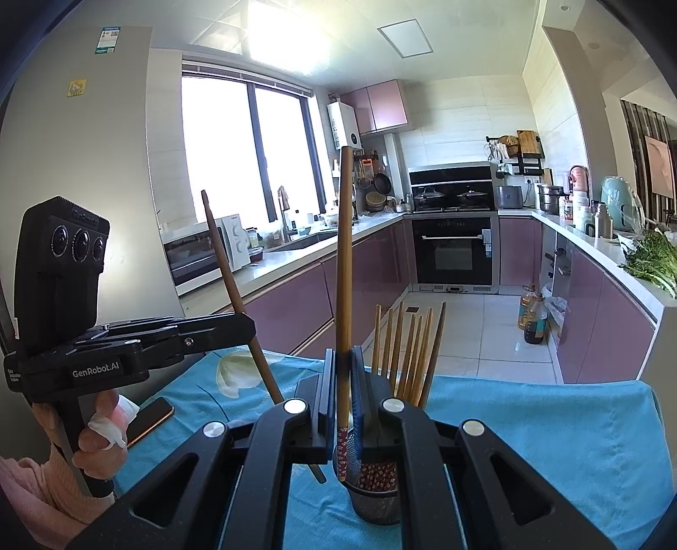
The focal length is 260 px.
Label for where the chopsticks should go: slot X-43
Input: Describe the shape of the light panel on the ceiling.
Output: The ceiling light panel is a flat, four-sided shape, like a square.
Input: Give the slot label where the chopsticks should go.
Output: X-43
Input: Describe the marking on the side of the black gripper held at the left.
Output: It has the text "GenRobot.AI" printed in light letters.
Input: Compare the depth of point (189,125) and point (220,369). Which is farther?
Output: point (189,125)
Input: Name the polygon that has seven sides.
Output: A heptagon
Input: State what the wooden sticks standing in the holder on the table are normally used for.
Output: Picking up and eating food
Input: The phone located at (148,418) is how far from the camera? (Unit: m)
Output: 0.362
